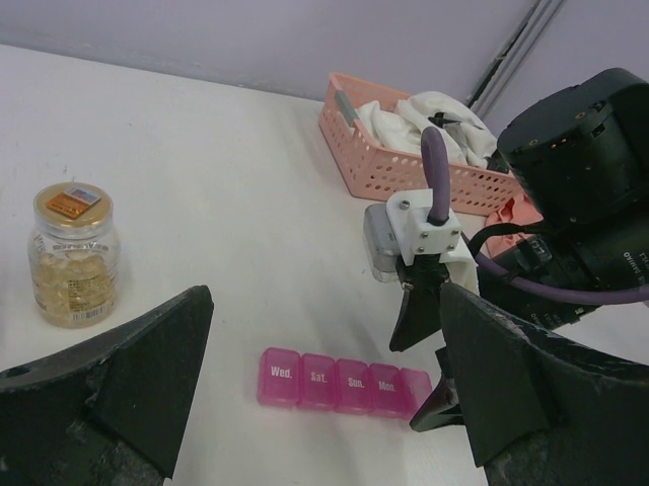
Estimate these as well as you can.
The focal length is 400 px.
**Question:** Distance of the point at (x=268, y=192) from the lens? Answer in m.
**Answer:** 0.46 meters

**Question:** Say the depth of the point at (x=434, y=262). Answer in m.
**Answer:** 0.19 meters

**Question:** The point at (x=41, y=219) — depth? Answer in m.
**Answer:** 0.22 meters

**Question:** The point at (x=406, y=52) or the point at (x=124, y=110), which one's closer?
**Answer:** The point at (x=124, y=110)

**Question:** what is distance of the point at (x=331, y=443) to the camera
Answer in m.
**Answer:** 0.28 meters

